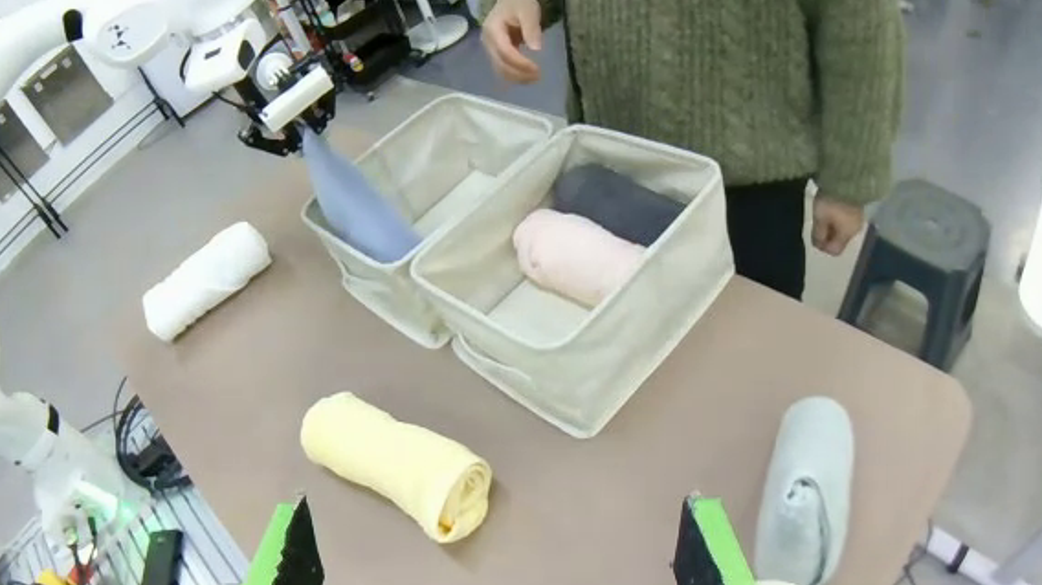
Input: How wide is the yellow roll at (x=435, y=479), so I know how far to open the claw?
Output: Approx. 7.5 centimetres.
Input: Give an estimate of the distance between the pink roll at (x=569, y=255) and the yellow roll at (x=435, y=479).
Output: Approx. 27.9 centimetres.
